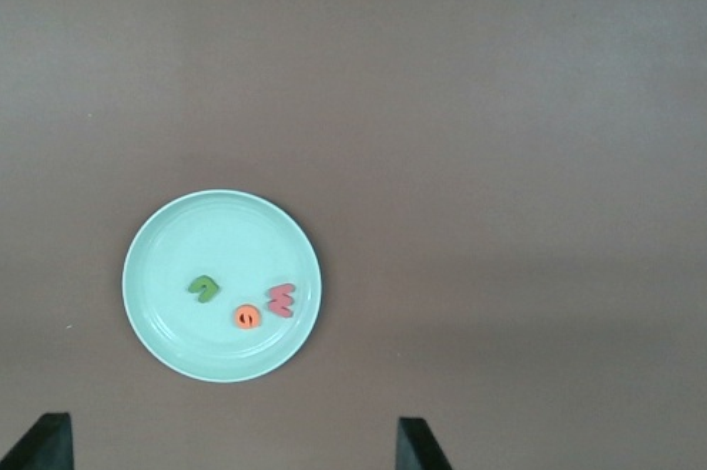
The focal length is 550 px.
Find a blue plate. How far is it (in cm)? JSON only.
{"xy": [230, 239], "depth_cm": 56.0}
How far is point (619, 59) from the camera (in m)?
0.525
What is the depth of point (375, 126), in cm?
54.2
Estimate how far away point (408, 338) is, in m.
0.576
